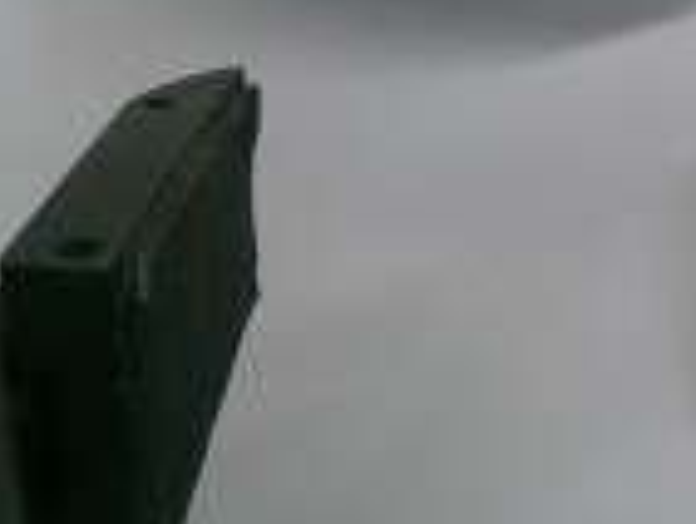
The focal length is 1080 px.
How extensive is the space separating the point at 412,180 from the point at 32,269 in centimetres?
9.8

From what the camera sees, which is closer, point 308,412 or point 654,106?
point 308,412

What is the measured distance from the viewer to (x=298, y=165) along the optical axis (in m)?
0.17

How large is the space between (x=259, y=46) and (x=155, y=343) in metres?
0.11

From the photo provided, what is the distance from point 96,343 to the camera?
2.93 inches

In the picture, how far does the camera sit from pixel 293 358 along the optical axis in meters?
0.15

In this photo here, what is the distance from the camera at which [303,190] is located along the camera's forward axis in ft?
0.54

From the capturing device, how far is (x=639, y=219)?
166mm

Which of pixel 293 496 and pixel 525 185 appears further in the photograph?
pixel 525 185

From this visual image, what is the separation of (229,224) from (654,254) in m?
0.09

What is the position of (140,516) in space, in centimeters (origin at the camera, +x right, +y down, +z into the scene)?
(-1.4, 1.7, 7.8)

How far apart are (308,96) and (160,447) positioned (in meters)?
0.10

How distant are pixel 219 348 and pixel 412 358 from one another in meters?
0.06

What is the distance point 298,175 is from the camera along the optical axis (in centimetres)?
16.6

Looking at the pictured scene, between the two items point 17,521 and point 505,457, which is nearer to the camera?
point 17,521

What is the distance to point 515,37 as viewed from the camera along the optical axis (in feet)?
0.59

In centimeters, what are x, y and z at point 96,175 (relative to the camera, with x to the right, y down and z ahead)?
(-1.9, -0.7, 8.6)

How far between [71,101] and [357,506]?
0.08m

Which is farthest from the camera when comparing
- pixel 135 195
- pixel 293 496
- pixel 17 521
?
pixel 293 496

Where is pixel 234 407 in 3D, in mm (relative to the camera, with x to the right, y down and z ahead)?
(-15, 19, 149)

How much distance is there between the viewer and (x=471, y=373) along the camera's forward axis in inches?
6.04

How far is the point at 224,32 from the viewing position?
17.7 cm

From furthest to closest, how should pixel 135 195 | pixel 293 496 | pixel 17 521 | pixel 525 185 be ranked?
pixel 525 185, pixel 293 496, pixel 135 195, pixel 17 521
